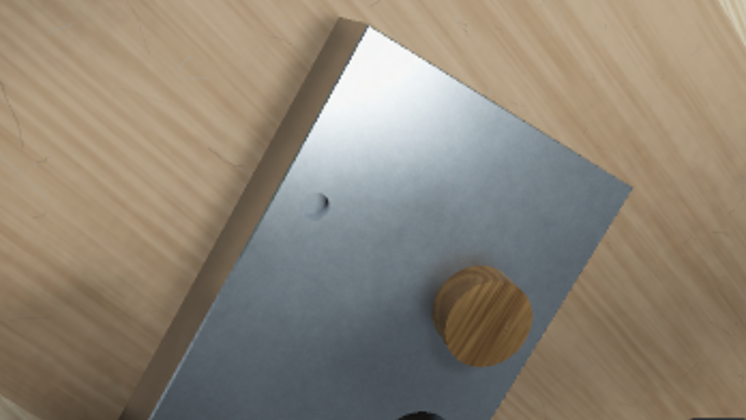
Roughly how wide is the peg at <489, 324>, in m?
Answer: 0.02 m.
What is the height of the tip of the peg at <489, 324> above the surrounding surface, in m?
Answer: 0.01 m.
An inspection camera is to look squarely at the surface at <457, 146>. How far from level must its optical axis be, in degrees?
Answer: 90°.
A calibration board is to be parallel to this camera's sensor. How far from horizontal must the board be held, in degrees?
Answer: 23°.
